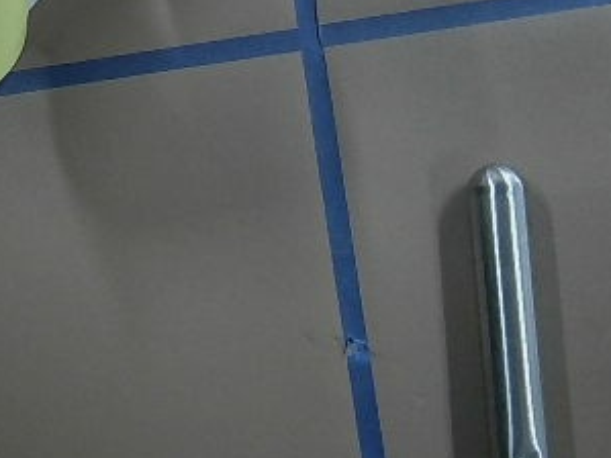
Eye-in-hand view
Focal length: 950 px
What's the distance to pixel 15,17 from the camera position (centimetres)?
29.3
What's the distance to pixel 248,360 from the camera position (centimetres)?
40.9
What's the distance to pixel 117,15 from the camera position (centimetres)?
39.8
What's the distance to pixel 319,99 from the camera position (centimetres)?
40.5
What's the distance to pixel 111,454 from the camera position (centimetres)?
40.7
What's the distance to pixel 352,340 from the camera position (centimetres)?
41.1
